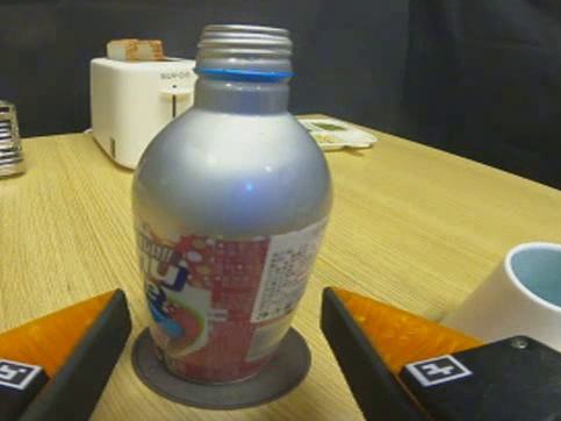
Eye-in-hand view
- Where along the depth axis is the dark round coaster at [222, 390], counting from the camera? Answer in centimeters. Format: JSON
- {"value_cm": 16.0}
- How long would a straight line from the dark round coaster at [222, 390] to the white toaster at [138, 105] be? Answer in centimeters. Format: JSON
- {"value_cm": 36.2}
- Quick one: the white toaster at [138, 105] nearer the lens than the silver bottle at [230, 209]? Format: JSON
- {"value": false}
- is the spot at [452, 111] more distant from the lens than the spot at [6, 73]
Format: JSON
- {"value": true}
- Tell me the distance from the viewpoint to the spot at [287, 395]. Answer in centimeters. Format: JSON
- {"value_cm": 16.7}
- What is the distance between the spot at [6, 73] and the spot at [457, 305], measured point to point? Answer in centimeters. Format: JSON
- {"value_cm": 69.6}
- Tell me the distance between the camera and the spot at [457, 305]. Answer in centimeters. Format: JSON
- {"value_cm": 24.6}
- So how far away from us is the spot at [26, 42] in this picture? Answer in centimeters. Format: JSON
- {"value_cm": 45.8}
